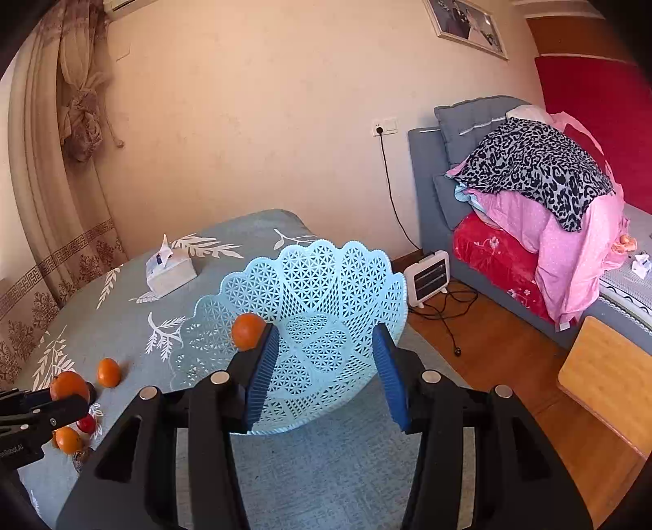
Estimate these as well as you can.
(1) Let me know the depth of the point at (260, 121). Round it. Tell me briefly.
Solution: Approximately 1.04 meters.
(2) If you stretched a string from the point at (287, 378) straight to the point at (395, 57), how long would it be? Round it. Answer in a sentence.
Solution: That's roughly 1.68 meters.
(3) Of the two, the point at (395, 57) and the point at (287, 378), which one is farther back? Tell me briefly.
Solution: Farther: the point at (395, 57)
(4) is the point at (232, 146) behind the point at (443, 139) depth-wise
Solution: no
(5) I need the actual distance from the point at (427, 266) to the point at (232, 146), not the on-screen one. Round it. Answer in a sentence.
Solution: I get 1.14 meters.
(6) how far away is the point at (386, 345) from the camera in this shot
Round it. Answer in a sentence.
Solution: The camera is 0.10 meters from the point at (386, 345).
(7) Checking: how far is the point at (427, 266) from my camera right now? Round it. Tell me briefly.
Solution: Approximately 1.23 meters.
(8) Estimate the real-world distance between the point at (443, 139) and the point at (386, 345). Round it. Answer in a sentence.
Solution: They're about 1.53 meters apart.
